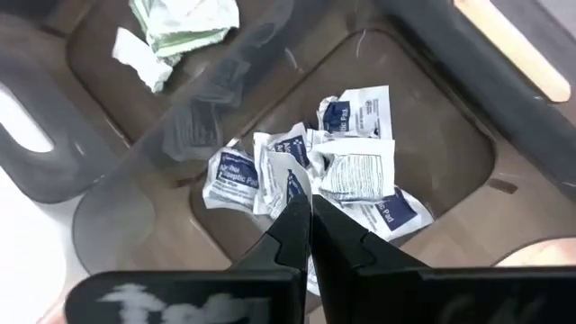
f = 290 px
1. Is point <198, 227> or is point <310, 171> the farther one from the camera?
Point <198, 227>
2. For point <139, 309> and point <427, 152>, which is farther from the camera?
Point <427, 152>
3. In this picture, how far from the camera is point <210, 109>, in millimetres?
196 mm
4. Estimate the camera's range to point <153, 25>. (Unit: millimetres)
188 mm
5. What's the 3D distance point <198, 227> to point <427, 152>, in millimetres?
159 mm
